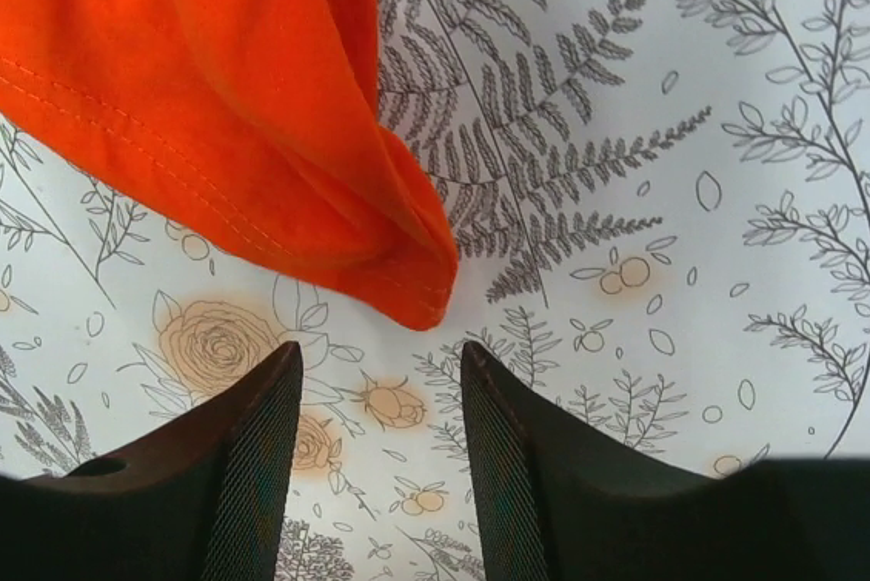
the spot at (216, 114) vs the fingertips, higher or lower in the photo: higher
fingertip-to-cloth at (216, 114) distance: 72 mm
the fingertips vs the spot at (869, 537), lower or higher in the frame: higher
